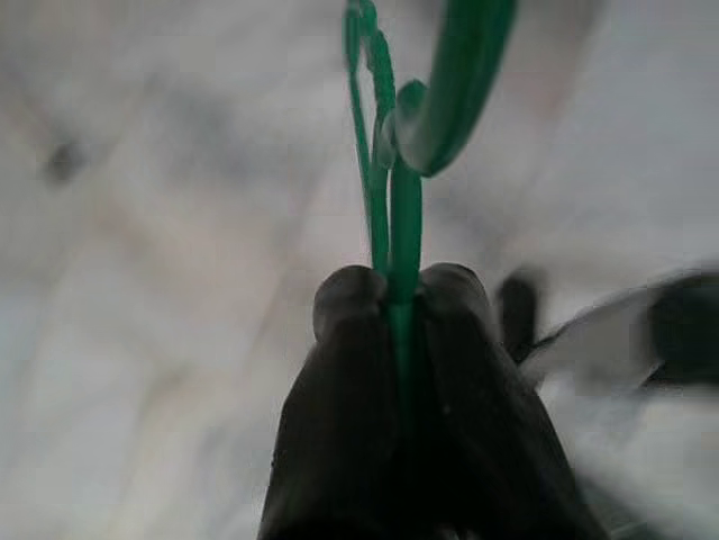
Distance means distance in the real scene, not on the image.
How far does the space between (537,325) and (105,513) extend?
2.013 ft

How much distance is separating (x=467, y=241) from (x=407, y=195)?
549 mm

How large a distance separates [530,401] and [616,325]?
36.5 cm

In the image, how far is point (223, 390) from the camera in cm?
57.9

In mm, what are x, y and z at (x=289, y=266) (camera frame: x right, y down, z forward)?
(-97, -7, 592)

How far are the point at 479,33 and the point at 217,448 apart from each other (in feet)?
1.98

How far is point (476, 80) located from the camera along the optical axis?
8.4cm

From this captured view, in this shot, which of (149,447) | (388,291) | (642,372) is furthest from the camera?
(149,447)

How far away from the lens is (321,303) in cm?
8.6

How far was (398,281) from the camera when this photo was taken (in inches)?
3.41

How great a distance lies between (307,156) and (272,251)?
0.13m

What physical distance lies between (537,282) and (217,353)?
17.57 inches

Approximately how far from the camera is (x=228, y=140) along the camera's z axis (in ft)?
1.92

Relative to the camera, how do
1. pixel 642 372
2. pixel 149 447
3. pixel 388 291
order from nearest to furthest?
pixel 388 291, pixel 642 372, pixel 149 447

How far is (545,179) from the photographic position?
2.101 ft

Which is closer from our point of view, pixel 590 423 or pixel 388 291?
pixel 388 291

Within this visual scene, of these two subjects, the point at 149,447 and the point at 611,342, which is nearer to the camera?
the point at 611,342

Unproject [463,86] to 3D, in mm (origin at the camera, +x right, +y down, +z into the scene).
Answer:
(18, -34, 84)

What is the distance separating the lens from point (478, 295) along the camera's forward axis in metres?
0.09

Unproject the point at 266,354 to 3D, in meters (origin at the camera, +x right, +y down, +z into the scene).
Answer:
(-0.126, 0.109, 0.589)

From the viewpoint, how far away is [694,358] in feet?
1.10

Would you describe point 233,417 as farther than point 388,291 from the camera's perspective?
Yes

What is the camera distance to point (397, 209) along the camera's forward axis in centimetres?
8.8
